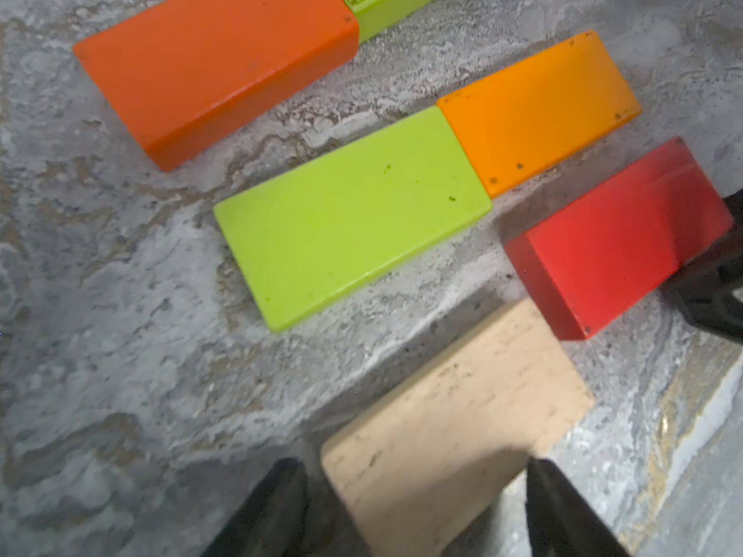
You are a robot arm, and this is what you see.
displacement to the orange block at column 540, row 111, fingertip origin, gripper axes
I need it in centimetres. Roughly is fine.
Answer: 3 centimetres to the right, then 7 centimetres up, then 5 centimetres forward
displacement to the red-orange block at column 212, row 56, fingertip origin, gripper axes
I need it in centimetres. Roughly is fine.
Answer: 5 centimetres to the left, then 8 centimetres up, then 4 centimetres forward
Depth reading at the plain wood block at column 450, row 431? I need it in centimetres. Roughly is fine.
Answer: about 9 centimetres
Point the gripper at the plain wood block at column 450, row 431: going by the camera picture, up or down?
Answer: up
